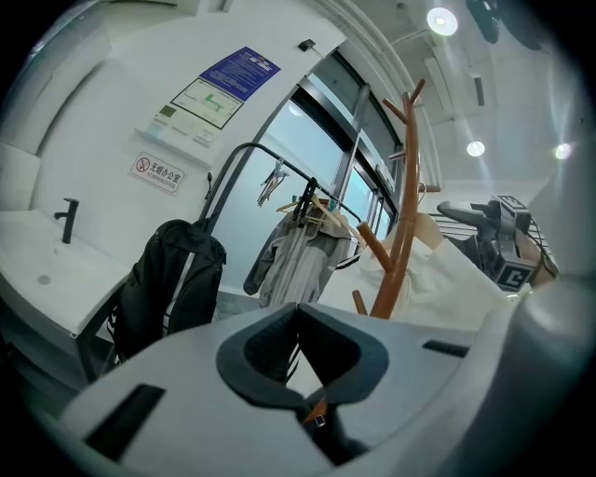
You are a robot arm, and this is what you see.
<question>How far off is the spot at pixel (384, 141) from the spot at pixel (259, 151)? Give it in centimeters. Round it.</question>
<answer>The straight-line distance between the spot at pixel (259, 151) and the spot at pixel (384, 141) is 261cm.</answer>
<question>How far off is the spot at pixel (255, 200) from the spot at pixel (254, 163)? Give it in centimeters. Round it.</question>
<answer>The straight-line distance between the spot at pixel (254, 163) and the spot at pixel (255, 200) is 27cm.</answer>
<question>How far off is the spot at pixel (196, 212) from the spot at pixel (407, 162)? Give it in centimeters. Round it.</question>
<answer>The straight-line distance between the spot at pixel (407, 162) and the spot at pixel (196, 212) is 73cm.</answer>
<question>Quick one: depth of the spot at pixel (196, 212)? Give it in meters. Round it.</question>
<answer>From the lens, the spot at pixel (196, 212) is about 0.52m away.</answer>
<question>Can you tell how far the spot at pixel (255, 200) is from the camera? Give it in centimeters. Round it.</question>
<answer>Measured from the camera, the spot at pixel (255, 200) is 96cm away.</answer>
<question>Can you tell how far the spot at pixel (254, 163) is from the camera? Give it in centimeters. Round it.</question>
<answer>Measured from the camera, the spot at pixel (254, 163) is 91cm away.</answer>
